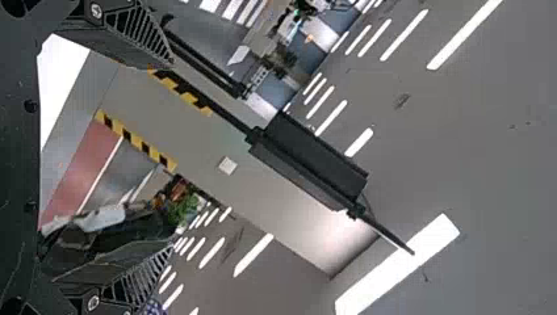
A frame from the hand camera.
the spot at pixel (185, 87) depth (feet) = 5.0
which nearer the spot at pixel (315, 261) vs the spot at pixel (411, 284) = spot at pixel (411, 284)
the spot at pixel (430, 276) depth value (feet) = 6.4
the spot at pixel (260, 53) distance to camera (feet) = 20.7
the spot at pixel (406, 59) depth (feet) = 15.8
